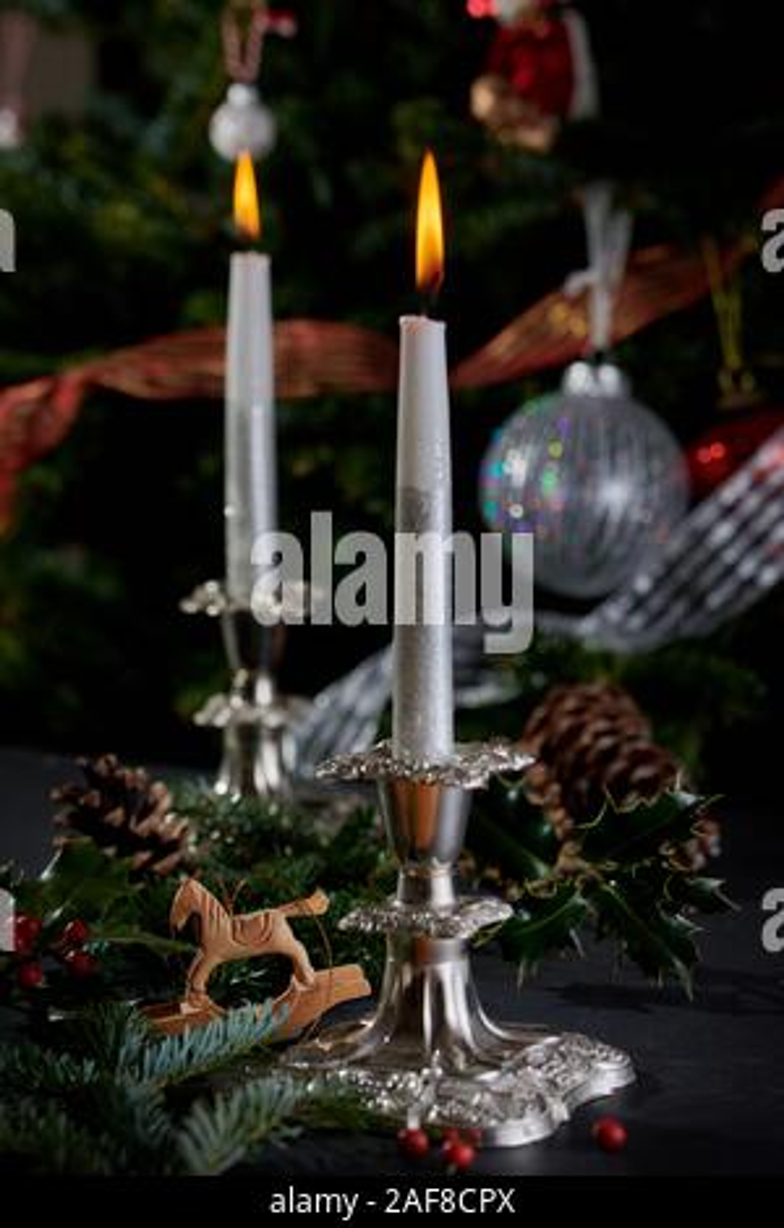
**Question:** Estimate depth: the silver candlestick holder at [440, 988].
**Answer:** 40.0 inches

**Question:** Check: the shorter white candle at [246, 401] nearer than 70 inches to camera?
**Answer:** yes

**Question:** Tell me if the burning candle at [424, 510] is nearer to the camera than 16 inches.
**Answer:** no

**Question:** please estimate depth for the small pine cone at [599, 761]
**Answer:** 53.1 inches

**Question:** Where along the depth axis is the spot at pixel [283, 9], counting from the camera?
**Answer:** 70.6 inches

